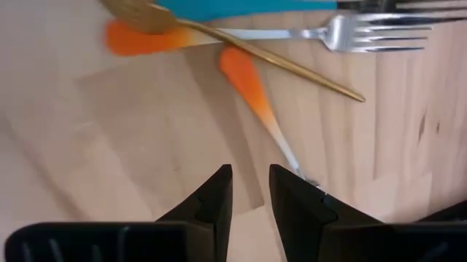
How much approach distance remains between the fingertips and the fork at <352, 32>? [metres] 0.087 metres
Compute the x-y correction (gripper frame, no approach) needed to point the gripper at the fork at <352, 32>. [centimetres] 7.6 centimetres right, 6.4 centimetres up
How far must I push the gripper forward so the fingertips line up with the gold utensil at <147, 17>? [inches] 2.1 inches
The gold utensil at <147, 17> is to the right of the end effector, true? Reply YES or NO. NO
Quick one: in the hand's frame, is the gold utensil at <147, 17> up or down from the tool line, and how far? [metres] 0.071 metres up
